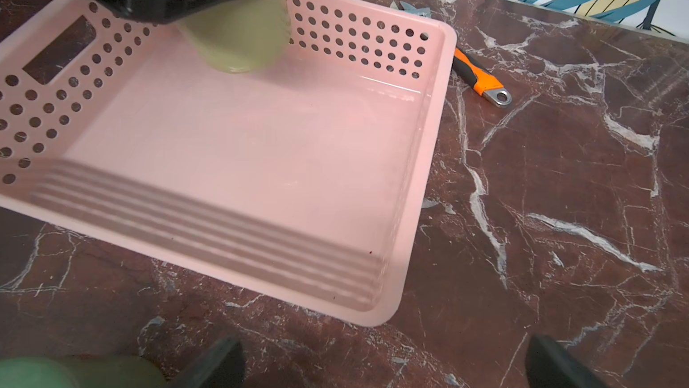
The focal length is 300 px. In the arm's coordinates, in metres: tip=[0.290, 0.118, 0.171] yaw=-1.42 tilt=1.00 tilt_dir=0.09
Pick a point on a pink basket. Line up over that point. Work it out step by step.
Pink basket: at (259, 178)
Going straight down, the gripper lands at: (365, 363)
Error right in the image ≈ -0.107 m
Error up in the image ≈ 0.143 m
Image right, in the arm's axes = (cos(yaw), sin(yaw)) = (cos(-1.42), sin(-1.42)) = (0.150, -0.989)
Image up, in the arm's axes = (-sin(yaw), cos(yaw)) = (0.989, 0.150)
Move = error right · image right + error up · image up = -0.107 · (0.150, -0.989) + 0.143 · (0.989, 0.150) = (0.125, 0.127) m
Goal = tip + move = (0.290, 0.118) + (0.125, 0.127) = (0.415, 0.245) m
Distance to move = √(0.125² + 0.127²) = 0.178 m
Lined up to begin with (within 0.02 m)? 0.178 ≥ 0.02, so no
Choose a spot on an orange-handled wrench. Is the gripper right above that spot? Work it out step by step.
Orange-handled wrench: at (467, 67)
Going straight down, the gripper lands at: (365, 363)
Error right in the image ≈ 0.112 m
Error up in the image ≈ 0.289 m
Image right, in the arm's axes = (cos(yaw), sin(yaw)) = (cos(-1.42), sin(-1.42)) = (0.150, -0.989)
Image up, in the arm's axes = (-sin(yaw), cos(yaw)) = (0.989, 0.150)
Move = error right · image right + error up · image up = 0.112 · (0.150, -0.989) + 0.289 · (0.989, 0.150) = (0.303, -0.067) m
Goal = tip + move = (0.290, 0.118) + (0.303, -0.067) = (0.593, 0.051) m
Distance to move = √(0.303² + (-0.067)²) = 0.310 m
Lined up (within 0.02 m)? 0.310 ≥ 0.02, so no
